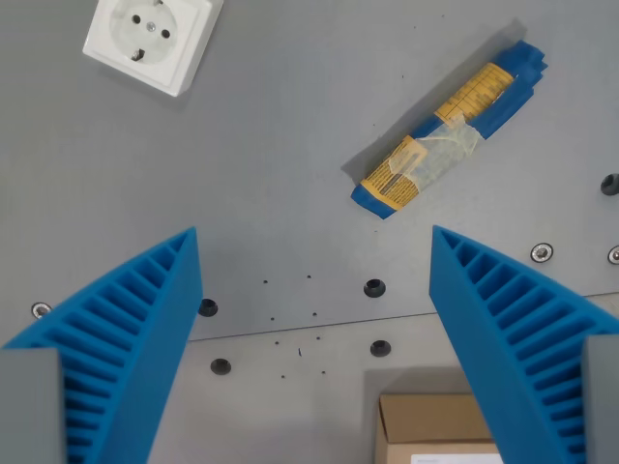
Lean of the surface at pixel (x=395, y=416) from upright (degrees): 7 deg
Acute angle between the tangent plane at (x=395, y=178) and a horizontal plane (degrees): 11 deg
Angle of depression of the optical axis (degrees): 64 deg
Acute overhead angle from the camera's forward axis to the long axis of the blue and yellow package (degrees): 46 deg
